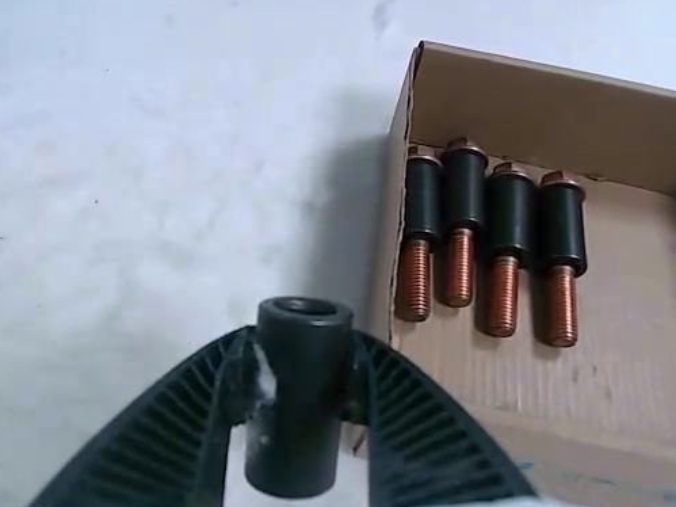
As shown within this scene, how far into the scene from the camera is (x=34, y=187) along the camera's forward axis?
0.780ft

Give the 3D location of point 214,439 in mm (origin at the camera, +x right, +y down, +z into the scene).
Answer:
(-21, 31, 102)

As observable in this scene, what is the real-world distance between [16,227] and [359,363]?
0.536 ft

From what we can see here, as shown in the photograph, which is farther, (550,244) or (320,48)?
(320,48)

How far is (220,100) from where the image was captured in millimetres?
277

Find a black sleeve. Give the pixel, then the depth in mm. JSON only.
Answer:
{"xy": [301, 391], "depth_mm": 125}

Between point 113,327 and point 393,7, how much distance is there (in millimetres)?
229

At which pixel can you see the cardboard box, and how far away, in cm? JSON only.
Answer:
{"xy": [568, 133], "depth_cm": 26.0}

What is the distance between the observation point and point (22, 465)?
0.181 metres

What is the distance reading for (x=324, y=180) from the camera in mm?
258

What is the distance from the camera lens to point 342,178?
10.26 inches

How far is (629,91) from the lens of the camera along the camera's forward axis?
241mm

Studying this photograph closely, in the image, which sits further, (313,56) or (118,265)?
(313,56)

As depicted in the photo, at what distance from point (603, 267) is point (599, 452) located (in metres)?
0.102

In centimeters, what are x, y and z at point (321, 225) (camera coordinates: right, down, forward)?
(-0.7, -1.1, 24.5)

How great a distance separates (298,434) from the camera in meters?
0.127

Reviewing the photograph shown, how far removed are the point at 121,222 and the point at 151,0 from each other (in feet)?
0.465

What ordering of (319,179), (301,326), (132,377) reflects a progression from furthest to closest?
1. (319,179)
2. (132,377)
3. (301,326)

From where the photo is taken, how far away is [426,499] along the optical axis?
8.3 centimetres
